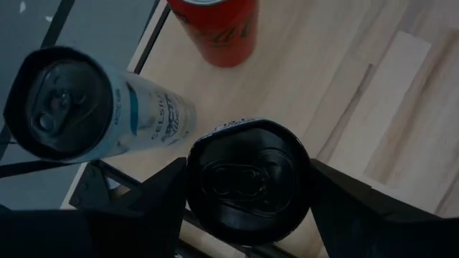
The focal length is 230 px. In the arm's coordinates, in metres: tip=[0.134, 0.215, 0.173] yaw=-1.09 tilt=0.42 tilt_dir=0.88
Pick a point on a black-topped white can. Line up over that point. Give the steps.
Black-topped white can: pixel (247, 178)
Going straight down, the gripper lands at: (252, 171)
Gap right in the picture ≈ -0.002 m
Gap up in the picture ≈ -0.001 m
Picture right, in the arm's axes = (cos(yaw), sin(yaw)) = (cos(-1.09), sin(-1.09)) = (0.462, -0.887)
Picture up, in the arm's axes = (-sin(yaw), cos(yaw)) = (0.887, 0.462)
Move = gap right × picture right + gap up × picture up = -0.002 × (0.462, -0.887) + (-0.001) × (0.887, 0.462) = (-0.002, 0.001) m
Target = tip + move = (0.134, 0.215) + (-0.002, 0.001) = (0.132, 0.216) m
Distance to move = √((-0.002)² + 0.001²) = 0.002 m
Already lined up (within 0.02 m)? 0.002 < 0.02, so yes
